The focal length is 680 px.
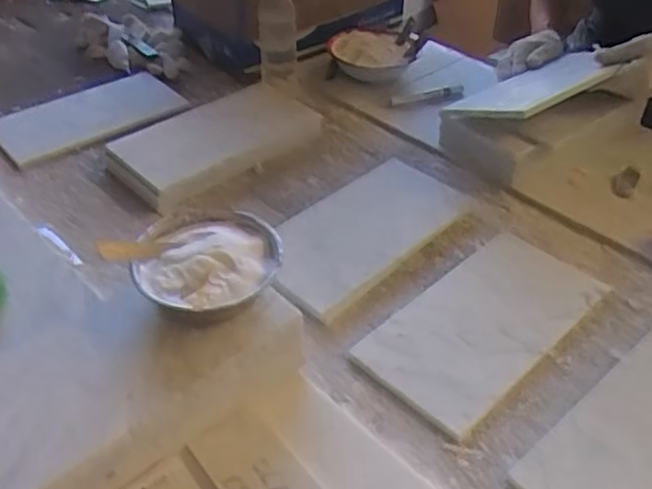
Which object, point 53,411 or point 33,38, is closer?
point 53,411

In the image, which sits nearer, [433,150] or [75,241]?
[75,241]

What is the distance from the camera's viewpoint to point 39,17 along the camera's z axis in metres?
1.502

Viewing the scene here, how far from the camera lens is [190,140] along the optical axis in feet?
3.373

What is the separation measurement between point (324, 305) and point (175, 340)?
208 mm

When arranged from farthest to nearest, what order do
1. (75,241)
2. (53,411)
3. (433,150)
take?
(433,150), (75,241), (53,411)

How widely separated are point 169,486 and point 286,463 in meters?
0.107

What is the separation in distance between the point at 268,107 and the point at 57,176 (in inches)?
13.81

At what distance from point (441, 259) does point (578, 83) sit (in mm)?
330

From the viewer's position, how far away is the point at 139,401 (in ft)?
2.007

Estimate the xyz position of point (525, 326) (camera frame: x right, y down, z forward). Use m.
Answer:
(0.225, 0.093, 0.779)

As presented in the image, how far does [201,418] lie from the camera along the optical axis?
0.631m

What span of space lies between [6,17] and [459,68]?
1018 millimetres

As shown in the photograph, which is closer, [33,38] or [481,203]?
[481,203]

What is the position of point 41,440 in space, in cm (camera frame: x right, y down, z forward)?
(-23.9, 16.5, 57.0)

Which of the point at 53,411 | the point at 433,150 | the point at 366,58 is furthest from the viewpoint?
the point at 366,58

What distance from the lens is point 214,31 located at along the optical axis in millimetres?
1341

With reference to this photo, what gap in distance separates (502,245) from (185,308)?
1.464 ft

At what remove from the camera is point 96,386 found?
618 millimetres

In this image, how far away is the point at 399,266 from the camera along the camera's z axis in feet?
2.838

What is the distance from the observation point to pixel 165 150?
1.007m

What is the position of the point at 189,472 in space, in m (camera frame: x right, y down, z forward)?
(-0.124, 0.208, 0.619)

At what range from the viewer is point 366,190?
38.72 inches
